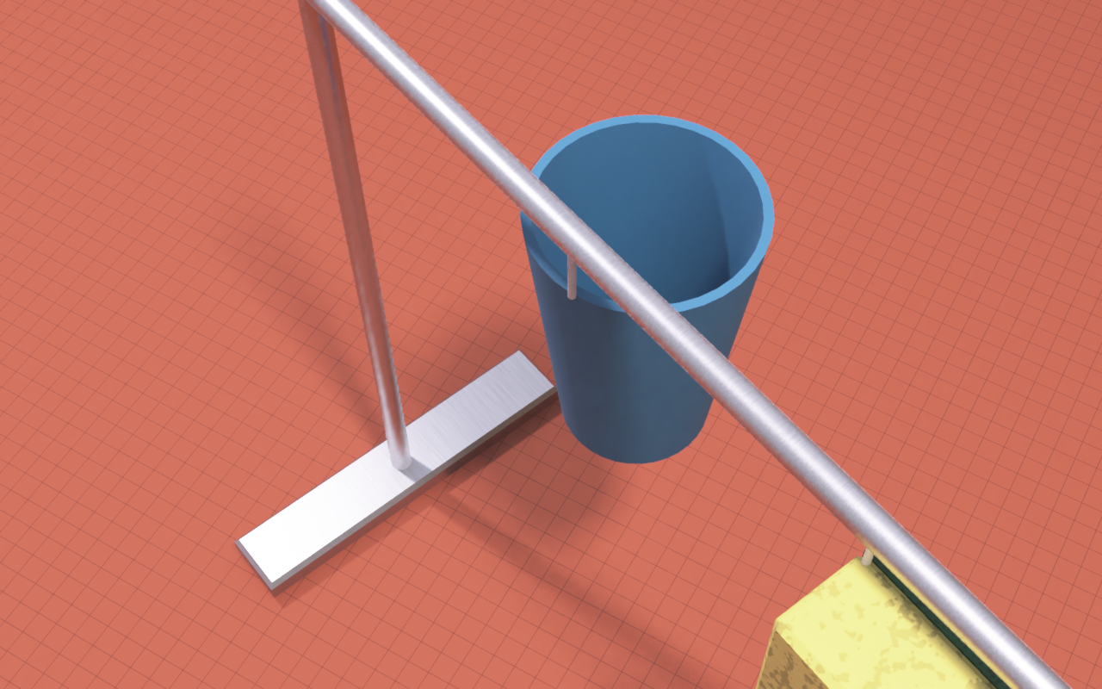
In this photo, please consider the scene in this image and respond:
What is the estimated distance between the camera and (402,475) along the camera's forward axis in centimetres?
68.7

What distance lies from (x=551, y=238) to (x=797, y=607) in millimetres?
113

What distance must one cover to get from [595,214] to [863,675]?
18.4cm

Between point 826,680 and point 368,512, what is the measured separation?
1.174 feet

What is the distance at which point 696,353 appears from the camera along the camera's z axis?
373 mm

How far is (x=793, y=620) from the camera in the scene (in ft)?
1.168

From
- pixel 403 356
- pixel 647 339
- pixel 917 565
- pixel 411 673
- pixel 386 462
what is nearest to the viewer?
pixel 917 565

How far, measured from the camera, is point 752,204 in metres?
0.447

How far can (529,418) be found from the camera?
71.3 centimetres

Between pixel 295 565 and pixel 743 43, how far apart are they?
0.387m

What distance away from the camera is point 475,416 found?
704mm

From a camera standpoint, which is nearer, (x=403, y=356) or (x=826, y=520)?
(x=826, y=520)

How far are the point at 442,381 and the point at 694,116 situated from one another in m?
0.209

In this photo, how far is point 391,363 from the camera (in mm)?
620

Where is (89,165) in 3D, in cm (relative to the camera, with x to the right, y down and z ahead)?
(-24.2, -9.4, 80.5)

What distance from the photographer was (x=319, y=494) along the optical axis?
683 mm

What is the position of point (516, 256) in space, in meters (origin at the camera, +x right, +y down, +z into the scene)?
(-0.017, -0.044, 0.769)

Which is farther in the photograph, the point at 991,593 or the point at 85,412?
the point at 85,412

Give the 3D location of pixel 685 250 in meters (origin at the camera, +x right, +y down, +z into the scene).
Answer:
(0.043, -0.030, 0.490)

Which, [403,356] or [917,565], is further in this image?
[403,356]

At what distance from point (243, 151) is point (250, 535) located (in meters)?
0.233

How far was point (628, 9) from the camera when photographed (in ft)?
2.835

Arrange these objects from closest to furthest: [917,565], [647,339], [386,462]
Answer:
[917,565] → [647,339] → [386,462]
